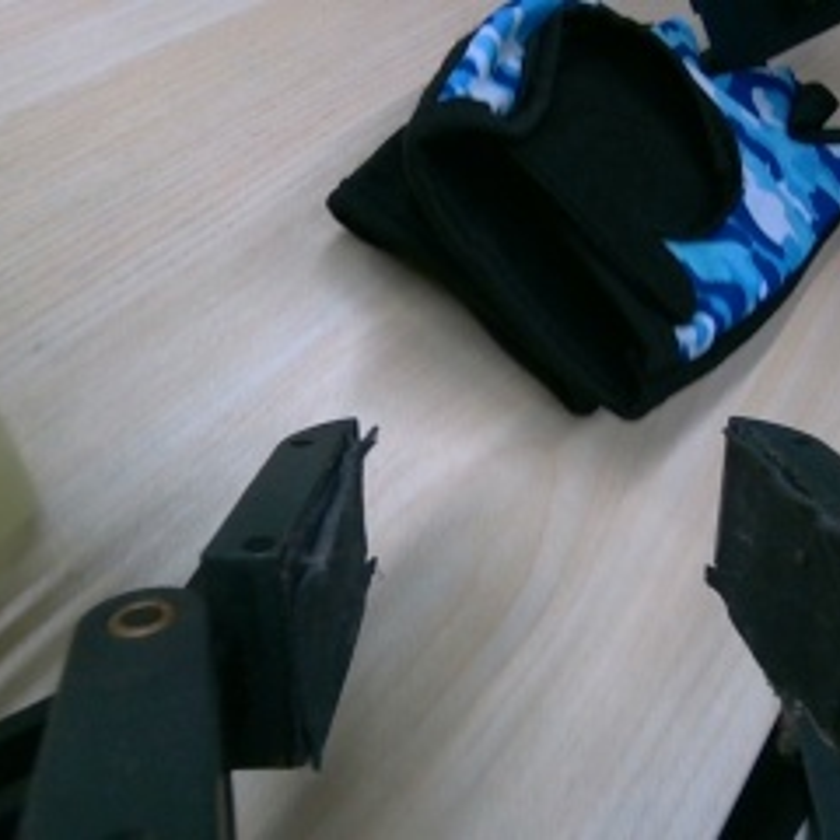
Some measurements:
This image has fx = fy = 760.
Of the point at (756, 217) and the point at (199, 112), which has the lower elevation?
the point at (199, 112)

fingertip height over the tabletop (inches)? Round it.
1 inch

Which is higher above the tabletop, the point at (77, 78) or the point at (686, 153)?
the point at (686, 153)

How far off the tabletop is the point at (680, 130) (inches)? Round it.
1 inch

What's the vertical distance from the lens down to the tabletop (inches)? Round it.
5 inches

